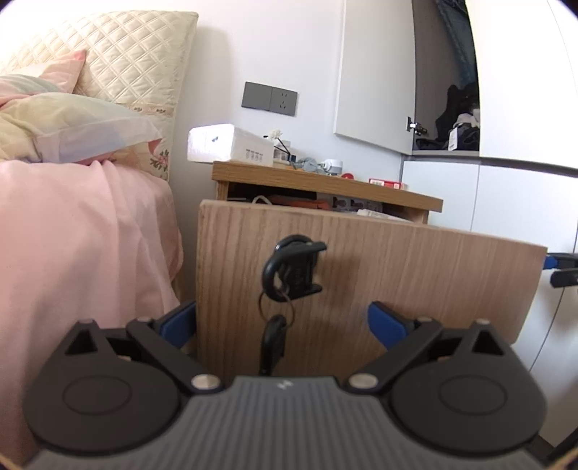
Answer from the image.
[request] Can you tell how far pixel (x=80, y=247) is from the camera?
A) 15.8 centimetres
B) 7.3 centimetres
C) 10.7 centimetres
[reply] C) 10.7 centimetres
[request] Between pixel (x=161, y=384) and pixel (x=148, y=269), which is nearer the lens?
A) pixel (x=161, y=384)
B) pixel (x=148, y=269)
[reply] A) pixel (x=161, y=384)
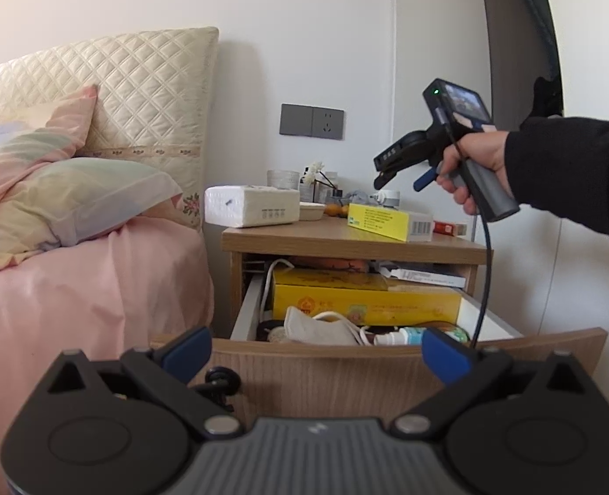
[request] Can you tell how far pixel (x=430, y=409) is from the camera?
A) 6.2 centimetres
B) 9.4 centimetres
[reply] A) 6.2 centimetres
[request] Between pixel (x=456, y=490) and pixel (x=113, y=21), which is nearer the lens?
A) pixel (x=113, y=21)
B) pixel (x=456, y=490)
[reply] B) pixel (x=456, y=490)
